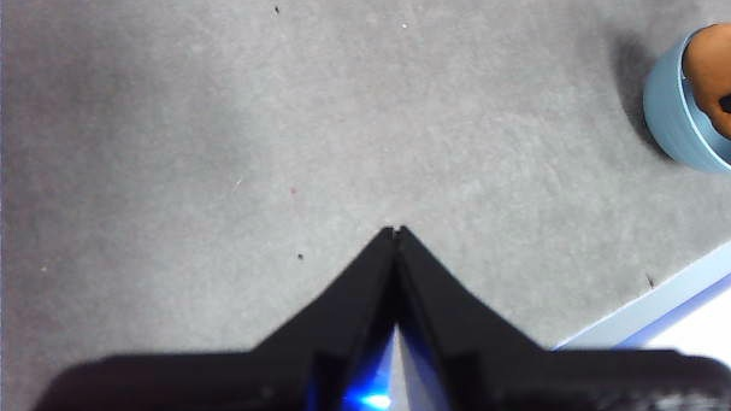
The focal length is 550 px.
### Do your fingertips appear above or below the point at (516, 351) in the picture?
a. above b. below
a

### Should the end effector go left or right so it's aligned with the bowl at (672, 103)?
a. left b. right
b

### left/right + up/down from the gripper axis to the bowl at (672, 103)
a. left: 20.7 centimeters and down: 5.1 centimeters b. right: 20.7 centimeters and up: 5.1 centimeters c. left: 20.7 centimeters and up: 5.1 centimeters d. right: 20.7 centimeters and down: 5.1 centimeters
d

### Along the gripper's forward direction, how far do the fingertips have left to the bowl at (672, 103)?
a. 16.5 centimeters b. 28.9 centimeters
b

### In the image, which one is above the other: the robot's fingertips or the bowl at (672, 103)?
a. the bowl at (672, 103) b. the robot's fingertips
a

